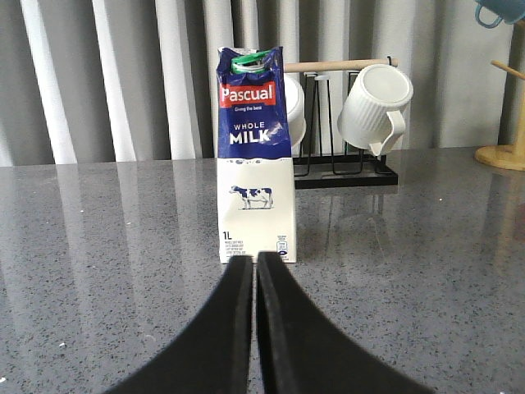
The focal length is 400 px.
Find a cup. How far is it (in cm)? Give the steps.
Location: (371, 122)
Opposite edges: (360, 148), (396, 68)
Size in the image = √((396 - 360)² + (148 - 68)²) = 88 px
Real size ≈ 11.9 cm
Depth = focal length × real size / size in the image = 400 × 11.9 / 88 = 54.1 cm
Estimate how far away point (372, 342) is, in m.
0.289
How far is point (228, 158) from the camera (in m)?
0.352
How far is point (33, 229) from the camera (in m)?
0.498
